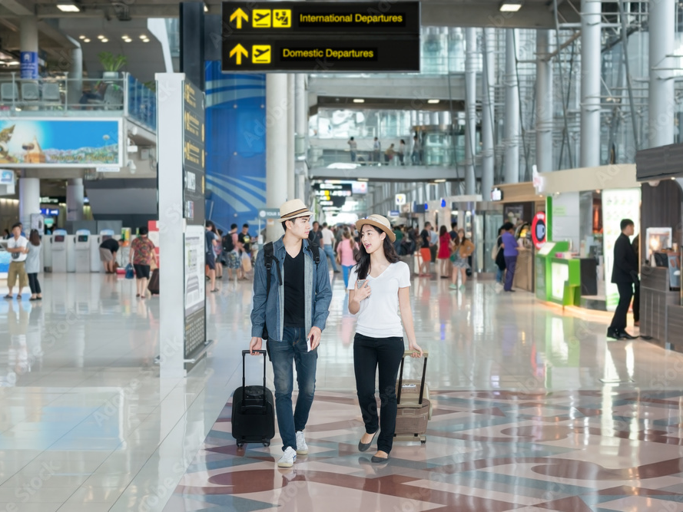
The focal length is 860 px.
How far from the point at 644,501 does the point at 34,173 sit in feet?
86.9

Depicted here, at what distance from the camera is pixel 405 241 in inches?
1045

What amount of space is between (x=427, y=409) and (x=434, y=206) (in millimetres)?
29656

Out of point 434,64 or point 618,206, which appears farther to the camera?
point 434,64

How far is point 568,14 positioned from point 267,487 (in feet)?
57.9

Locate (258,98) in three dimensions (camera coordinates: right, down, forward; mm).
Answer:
(-3132, -5945, 32470)

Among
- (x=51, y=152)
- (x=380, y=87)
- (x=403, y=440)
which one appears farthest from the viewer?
(x=380, y=87)

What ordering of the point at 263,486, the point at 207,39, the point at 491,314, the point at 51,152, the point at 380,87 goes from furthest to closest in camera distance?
1. the point at 380,87
2. the point at 51,152
3. the point at 491,314
4. the point at 207,39
5. the point at 263,486

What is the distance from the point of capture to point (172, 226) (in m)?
8.26

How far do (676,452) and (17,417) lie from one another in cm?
469

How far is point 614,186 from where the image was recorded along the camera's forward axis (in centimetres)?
1462

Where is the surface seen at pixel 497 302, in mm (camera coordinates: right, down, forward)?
(3051, 917, 16876)

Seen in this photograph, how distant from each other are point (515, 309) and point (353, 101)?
3026 cm

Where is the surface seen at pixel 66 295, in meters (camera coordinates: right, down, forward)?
(-5.82, 0.85, 18.16)

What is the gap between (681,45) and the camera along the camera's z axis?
2140 cm

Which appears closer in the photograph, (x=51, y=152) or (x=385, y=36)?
(x=385, y=36)

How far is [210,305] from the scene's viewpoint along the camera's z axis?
16.0 metres

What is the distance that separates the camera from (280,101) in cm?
2711

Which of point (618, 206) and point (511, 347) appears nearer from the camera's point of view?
point (511, 347)

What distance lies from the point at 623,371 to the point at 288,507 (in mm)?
5357

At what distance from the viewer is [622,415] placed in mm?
6581

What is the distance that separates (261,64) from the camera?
28.6 ft

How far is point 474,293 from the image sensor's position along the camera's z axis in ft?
62.8
